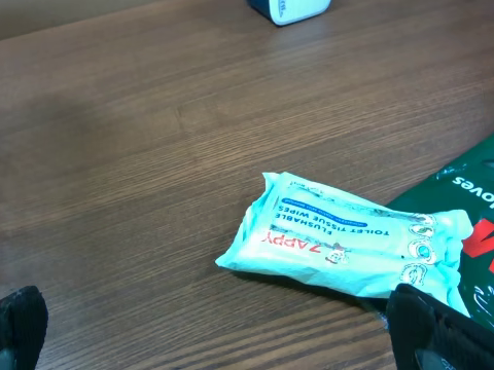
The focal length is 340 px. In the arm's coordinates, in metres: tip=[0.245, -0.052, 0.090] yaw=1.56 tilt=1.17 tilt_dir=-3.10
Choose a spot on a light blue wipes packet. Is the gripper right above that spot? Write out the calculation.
Light blue wipes packet: pixel (319, 236)
Where the gripper would land: below the image
Offset right in the image: about 0.047 m
Offset up in the image: about 0.062 m
Image right, in the arm's axes = (cos(yaw), sin(yaw)) = (cos(1.56), sin(1.56)) = (0.011, 1.000)
Image up, in the arm's axes = (-sin(yaw), cos(yaw)) = (-1.000, 0.011)
Move = offset right * image right + offset up * image up = 0.047 * (0.011, 1.000) + 0.062 * (-1.000, 0.011) = (-0.061, 0.048) m
Goal = tip + move = (0.245, -0.052) + (-0.061, 0.048) = (0.184, -0.004) m
Length of the move = sqrt((-0.061)^2 + 0.048^2) = 0.078 m
Lined up (within 0.02 m)? 0.078 >= 0.02, so no
